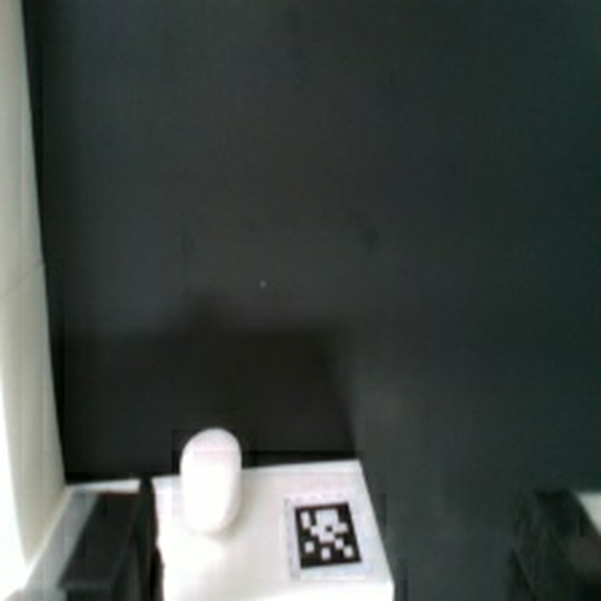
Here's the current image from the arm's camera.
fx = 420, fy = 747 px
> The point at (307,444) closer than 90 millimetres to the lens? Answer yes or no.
No
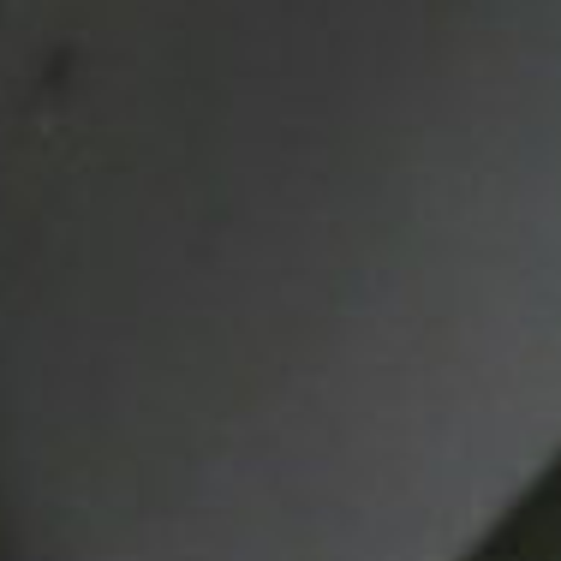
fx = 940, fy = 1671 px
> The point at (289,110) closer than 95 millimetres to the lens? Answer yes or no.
No
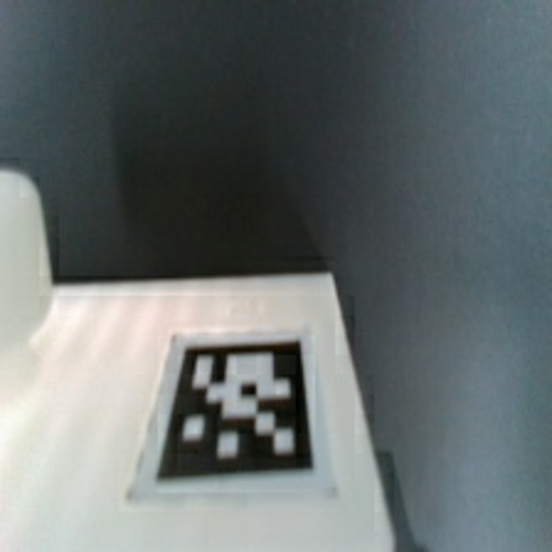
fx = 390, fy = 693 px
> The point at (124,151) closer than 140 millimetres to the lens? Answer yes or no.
Yes
